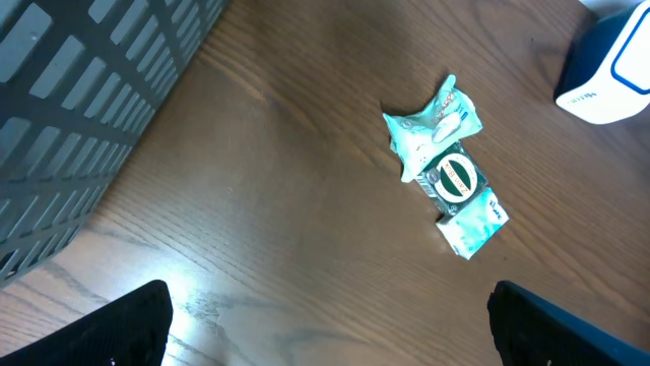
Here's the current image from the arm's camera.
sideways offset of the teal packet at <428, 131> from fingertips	right: 0.11 metres
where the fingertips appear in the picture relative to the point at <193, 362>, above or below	above
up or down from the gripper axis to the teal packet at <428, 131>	down
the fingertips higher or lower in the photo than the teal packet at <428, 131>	lower
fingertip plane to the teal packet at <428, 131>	0.27 metres
